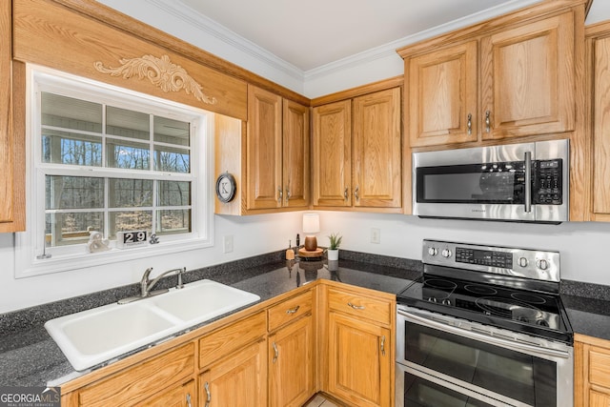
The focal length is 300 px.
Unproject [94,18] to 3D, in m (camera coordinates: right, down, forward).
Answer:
(-0.93, -0.82, 1.32)

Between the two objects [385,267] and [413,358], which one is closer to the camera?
[413,358]

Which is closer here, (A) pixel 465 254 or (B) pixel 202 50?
(B) pixel 202 50

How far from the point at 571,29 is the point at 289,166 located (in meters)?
1.77

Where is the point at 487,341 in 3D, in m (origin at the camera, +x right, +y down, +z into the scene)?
(0.90, 0.68, 1.46)

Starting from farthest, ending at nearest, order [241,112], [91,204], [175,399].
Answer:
[241,112]
[91,204]
[175,399]

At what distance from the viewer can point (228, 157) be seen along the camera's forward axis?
2072 mm

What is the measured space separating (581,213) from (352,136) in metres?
1.43

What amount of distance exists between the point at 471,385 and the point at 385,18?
7.30ft

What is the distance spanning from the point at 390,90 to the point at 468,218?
1026 mm

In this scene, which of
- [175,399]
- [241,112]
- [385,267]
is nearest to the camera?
[175,399]

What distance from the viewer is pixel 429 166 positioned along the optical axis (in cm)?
191

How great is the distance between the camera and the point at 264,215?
2.54 m

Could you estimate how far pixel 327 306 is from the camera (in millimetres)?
2078

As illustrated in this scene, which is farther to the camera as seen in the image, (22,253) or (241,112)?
(241,112)

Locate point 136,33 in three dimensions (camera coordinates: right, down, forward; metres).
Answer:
(-0.82, -0.82, 1.45)

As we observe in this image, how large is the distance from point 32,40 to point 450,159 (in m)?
2.10

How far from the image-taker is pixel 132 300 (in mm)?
1598

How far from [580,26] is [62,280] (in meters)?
2.84

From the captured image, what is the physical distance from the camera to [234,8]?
186cm

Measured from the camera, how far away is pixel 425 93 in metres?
1.91

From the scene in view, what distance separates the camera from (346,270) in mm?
2311

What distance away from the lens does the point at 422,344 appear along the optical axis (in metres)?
1.67
